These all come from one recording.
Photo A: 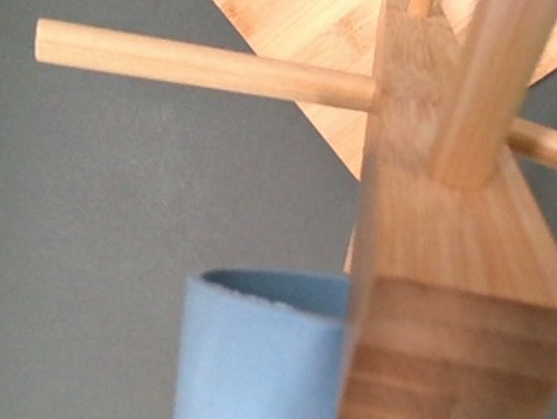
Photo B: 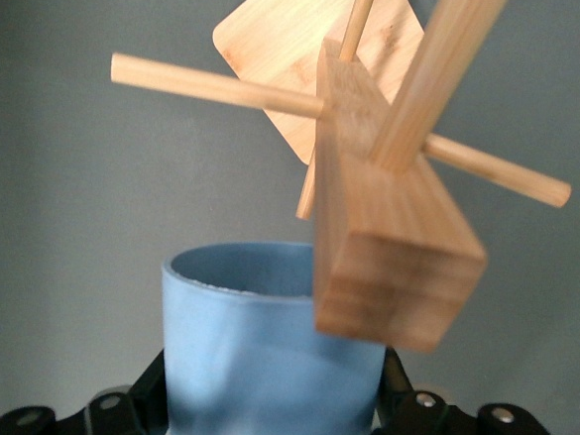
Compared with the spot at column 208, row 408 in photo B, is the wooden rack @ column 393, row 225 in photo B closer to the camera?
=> Yes
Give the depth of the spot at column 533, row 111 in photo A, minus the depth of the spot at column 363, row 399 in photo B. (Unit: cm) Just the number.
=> 28.6
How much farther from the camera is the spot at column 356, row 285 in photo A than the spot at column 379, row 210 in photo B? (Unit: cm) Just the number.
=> 3.3
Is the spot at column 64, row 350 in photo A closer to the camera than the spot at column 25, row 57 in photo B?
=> No
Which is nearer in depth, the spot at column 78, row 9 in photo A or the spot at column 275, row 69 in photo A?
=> spot at column 275, row 69 in photo A
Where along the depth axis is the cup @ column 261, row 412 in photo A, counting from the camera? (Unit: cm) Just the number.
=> 11.4
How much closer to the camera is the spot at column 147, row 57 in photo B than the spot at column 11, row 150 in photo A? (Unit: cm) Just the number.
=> 8.7
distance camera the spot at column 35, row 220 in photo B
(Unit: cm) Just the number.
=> 48.1
